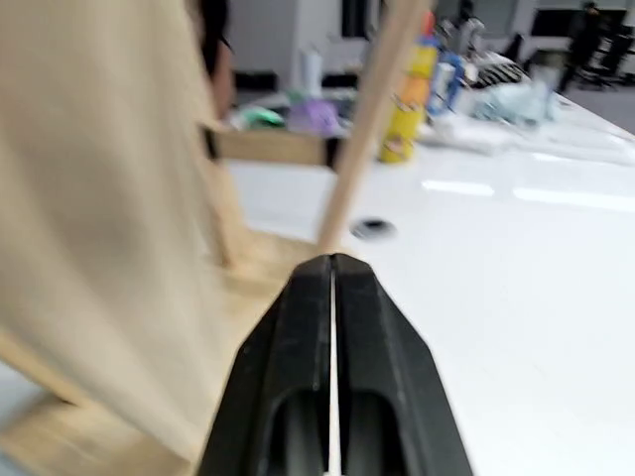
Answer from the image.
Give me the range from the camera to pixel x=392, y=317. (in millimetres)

67 millimetres

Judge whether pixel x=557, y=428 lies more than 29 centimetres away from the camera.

No

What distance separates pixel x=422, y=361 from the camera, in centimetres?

6.1 centimetres

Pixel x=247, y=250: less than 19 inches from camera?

Yes

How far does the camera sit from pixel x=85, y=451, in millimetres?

170 millimetres

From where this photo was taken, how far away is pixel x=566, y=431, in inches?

6.9 inches

